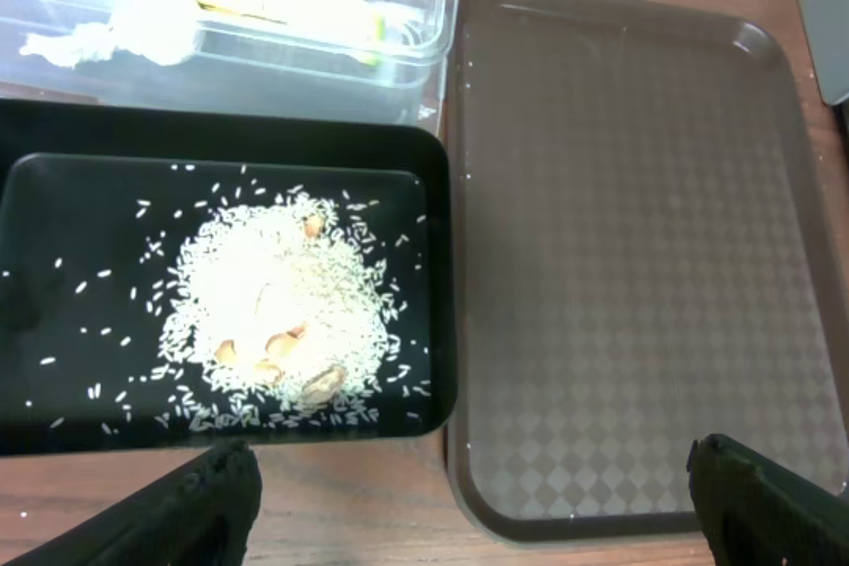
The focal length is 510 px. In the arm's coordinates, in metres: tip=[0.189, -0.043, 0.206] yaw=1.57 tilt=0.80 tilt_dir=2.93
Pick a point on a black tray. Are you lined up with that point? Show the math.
Black tray: pixel (63, 162)
Spot straight below the gripper: (390, 457)
Gap right in the picture ≈ -0.206 m
Gap up in the picture ≈ 0.168 m
Picture right, in the arm's axes = (cos(yaw), sin(yaw)) = (cos(1.57), sin(1.57)) = (0.001, 1.000)
Picture up, in the arm's axes = (-sin(yaw), cos(yaw)) = (-1.000, 0.001)
Move = gap right · picture right + gap up · picture up = -0.206 · (0.001, 1.000) + 0.168 · (-1.000, 0.001) = (-0.168, -0.206) m
Target = tip + move = (0.189, -0.043) + (-0.168, -0.206) = (0.021, -0.249) m
Length of the move = √((-0.168)² + (-0.206)²) = 0.266 m
Lined up (within 0.02 m)? 0.266 ≥ 0.02, so no
